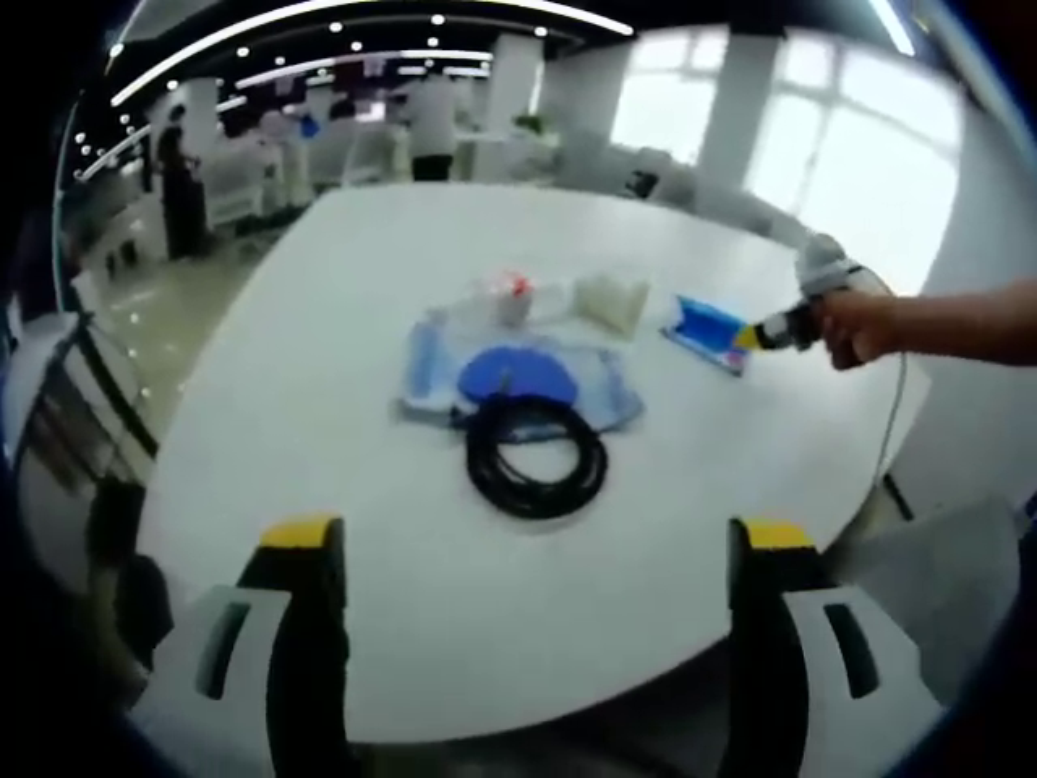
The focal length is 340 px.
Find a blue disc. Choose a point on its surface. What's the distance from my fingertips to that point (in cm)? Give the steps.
Where the fingertips would meet: at (525, 513), depth ≈ 12.4 cm
Blue disc: at (509, 371), depth ≈ 31.6 cm
Ahead = object depth - fingertip depth = 31.6 - 12.4 = 19.2 cm
Right of the fingertips ≈ -1.8 cm
Down from the fingertips ≈ -5.8 cm
Straight-line distance = √(ahead² + right² + down²) = √(19.2² + (-1.8)² + (-5.8)²) = 20.1 cm
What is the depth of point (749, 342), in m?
0.389
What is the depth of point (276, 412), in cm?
24.8
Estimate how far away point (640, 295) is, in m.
0.419
